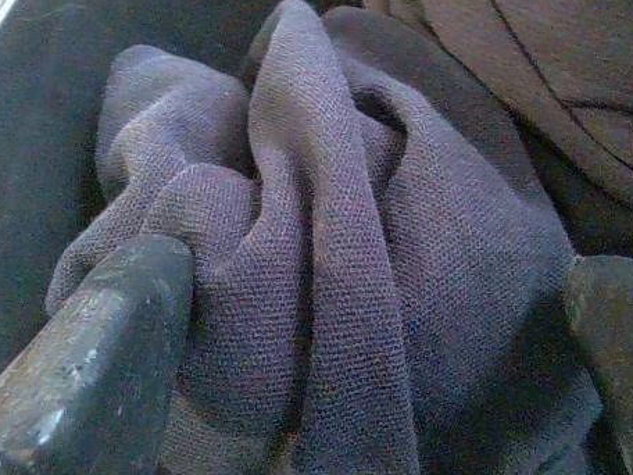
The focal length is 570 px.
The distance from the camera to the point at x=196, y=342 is 95 mm.
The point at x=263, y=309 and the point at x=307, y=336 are 9 mm apart.
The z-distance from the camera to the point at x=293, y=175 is 102 mm.
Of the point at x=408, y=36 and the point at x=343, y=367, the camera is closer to the point at x=343, y=367.
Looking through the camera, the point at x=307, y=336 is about 92 mm away.
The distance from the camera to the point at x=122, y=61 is 164 mm.
